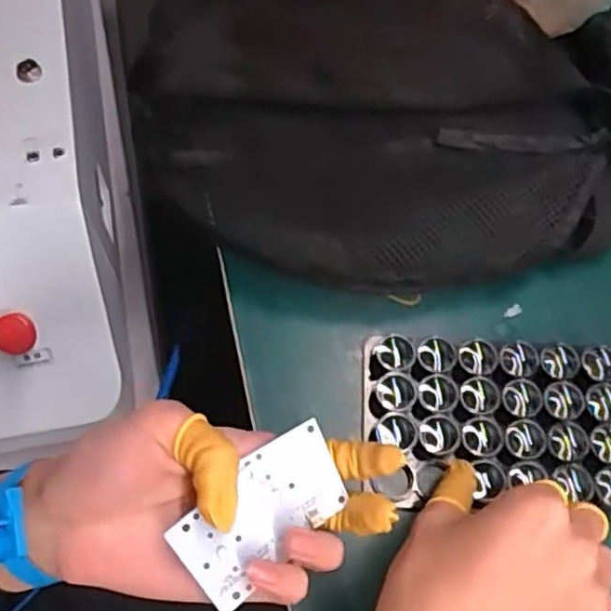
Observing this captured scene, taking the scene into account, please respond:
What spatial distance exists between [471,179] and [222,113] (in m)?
0.161

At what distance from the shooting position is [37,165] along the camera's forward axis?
0.467m

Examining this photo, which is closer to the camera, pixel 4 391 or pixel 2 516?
pixel 2 516

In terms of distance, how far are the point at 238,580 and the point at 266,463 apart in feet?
0.164

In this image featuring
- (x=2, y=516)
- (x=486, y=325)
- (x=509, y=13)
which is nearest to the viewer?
(x=2, y=516)

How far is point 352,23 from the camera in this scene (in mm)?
439

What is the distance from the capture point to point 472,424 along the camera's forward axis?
0.374 metres

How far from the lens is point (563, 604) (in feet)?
0.873

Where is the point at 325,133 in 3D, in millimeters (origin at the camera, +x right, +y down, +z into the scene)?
(12, -107, 434)

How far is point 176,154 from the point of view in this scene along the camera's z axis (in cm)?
43.5

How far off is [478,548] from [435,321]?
17.3cm

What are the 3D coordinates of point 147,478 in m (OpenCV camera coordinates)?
(-0.064, 0.070, 0.265)

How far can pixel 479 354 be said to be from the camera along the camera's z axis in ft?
1.279

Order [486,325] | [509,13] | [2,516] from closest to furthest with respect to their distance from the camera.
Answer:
[2,516] → [486,325] → [509,13]

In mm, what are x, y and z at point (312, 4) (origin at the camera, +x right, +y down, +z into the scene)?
(4, -189, 443)

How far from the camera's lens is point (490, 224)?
0.418 m

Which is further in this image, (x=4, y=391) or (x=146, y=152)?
(x=4, y=391)

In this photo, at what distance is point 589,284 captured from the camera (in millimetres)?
428

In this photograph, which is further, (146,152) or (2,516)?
(146,152)

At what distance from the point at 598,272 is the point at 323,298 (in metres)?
0.171

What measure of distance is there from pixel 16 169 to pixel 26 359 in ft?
0.440

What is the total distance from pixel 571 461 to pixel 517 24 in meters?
0.283

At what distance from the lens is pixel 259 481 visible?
0.284m
